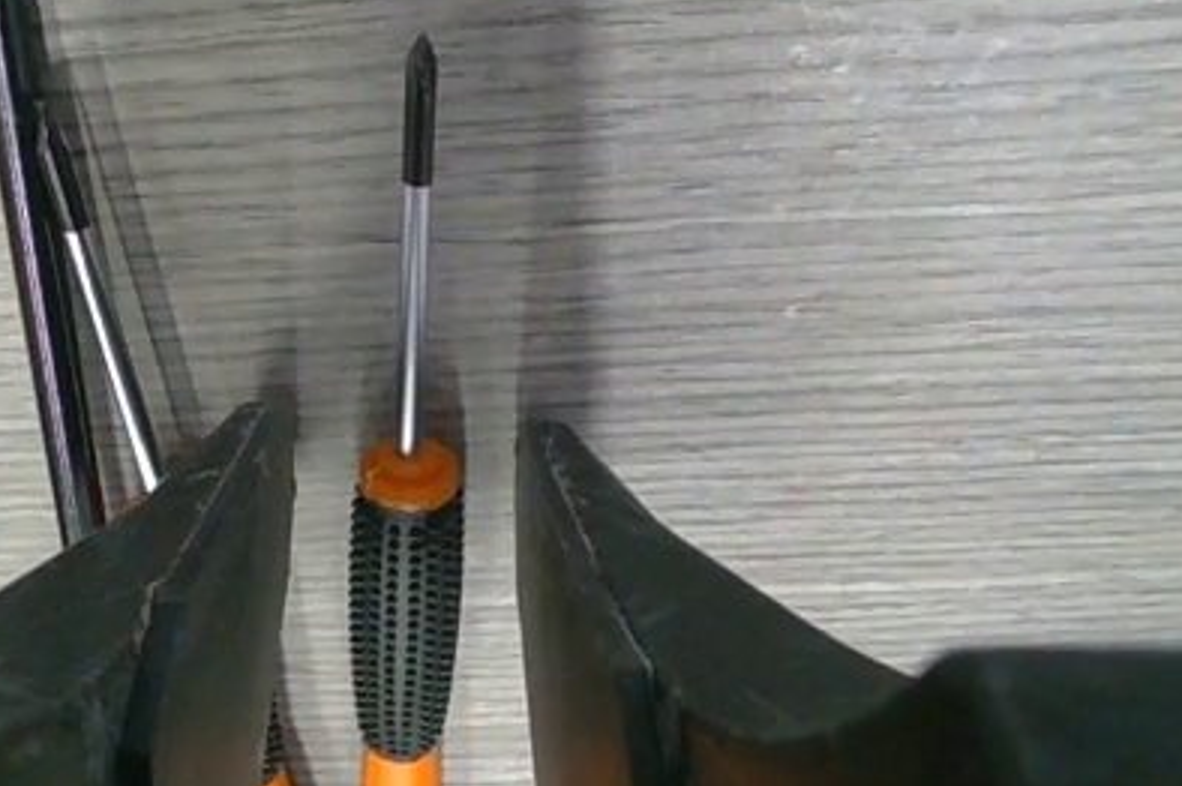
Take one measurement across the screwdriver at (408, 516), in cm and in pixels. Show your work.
Real span ~ 1.2 cm
Endpoints: (352, 516), (460, 516)
Span in the image = 460 - 352 = 108 px
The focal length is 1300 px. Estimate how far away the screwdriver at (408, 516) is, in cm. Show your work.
Distance from the camera = focal length * real span / span in the image = 1300 * 1.2 / 108 = 14.4 cm
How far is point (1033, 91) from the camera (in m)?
0.125
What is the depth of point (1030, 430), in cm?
14.7
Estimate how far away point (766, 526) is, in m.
0.156
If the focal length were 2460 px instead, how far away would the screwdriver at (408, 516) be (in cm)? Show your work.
Distance from the camera = focal length * real span / span in the image = 2460 * 1.2 / 108 = 27.3 cm
